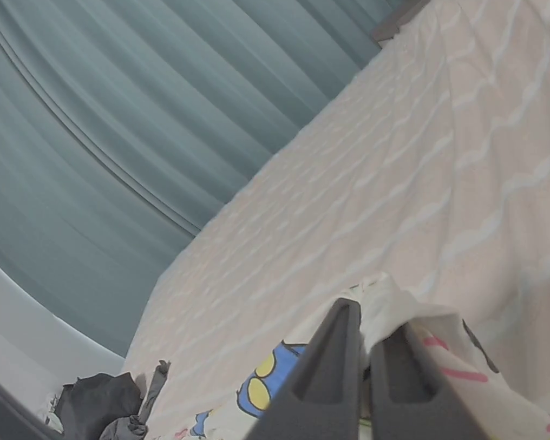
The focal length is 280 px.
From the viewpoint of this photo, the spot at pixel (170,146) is 4.6 feet away.
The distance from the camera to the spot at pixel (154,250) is 5.7 feet.
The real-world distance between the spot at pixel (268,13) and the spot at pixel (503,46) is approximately 3.7 feet.
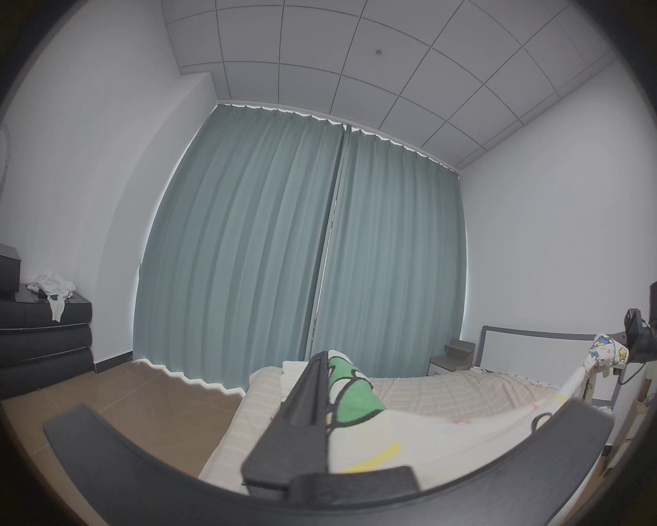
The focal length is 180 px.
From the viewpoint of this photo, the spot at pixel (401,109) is 4.7 feet away.
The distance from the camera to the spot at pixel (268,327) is 4.3 feet.
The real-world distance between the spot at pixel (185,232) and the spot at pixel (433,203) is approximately 8.5 feet.
